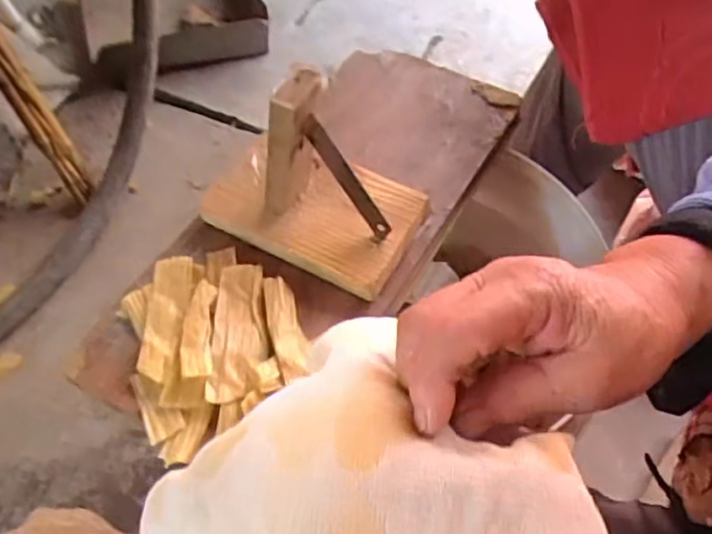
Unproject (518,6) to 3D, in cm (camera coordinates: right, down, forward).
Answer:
(23.6, -37.8, 97.3)

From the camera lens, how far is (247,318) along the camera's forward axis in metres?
0.437

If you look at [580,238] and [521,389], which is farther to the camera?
[580,238]

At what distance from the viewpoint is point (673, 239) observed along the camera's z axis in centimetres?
30.4

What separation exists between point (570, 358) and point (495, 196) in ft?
1.078

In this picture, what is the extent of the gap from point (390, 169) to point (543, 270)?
0.249 m

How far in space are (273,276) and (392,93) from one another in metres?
0.193

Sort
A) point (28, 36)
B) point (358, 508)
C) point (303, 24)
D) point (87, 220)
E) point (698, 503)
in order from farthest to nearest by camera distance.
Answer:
point (28, 36) > point (303, 24) > point (87, 220) > point (698, 503) > point (358, 508)

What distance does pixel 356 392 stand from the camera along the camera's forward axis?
0.263 meters

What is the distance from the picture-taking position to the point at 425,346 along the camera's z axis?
0.256 metres

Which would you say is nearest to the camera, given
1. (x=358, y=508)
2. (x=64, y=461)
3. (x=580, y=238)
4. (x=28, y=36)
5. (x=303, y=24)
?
(x=358, y=508)

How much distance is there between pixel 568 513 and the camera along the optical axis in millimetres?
232

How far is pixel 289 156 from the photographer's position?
0.412 meters

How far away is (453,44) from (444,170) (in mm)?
521

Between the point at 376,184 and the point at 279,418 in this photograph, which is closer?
the point at 279,418

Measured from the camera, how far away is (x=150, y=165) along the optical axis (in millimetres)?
947

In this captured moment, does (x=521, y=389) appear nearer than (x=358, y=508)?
No

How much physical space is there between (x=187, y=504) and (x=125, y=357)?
0.543ft

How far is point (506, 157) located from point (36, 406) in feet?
1.865

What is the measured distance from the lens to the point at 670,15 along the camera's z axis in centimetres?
43.9

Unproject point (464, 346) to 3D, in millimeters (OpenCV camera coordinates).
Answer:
(40, 29, 245)

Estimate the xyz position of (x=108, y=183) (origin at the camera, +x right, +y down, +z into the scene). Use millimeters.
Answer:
(-344, -116, 932)

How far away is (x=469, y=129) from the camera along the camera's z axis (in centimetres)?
53.2
